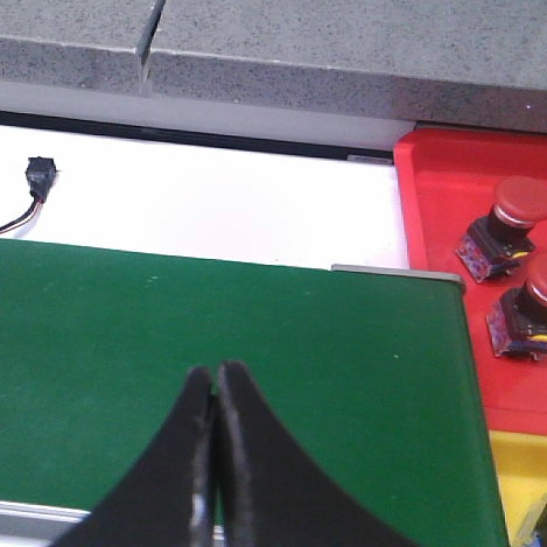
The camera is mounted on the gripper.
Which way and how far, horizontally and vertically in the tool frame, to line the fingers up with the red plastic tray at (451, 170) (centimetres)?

Aligning the claw with the red plastic tray at (451, 170) in the end effector's frame takes 19.4 centimetres to the right and 3.3 centimetres down.

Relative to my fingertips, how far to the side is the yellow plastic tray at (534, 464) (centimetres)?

For the yellow plastic tray at (534, 464): 18.0 centimetres to the right.

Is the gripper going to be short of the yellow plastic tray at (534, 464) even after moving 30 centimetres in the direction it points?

no

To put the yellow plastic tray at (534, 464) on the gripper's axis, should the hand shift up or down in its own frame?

For pointing at the yellow plastic tray at (534, 464), the required vertical shift in the gripper's own frame is down.

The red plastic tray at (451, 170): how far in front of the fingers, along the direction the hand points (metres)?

0.378 metres more.

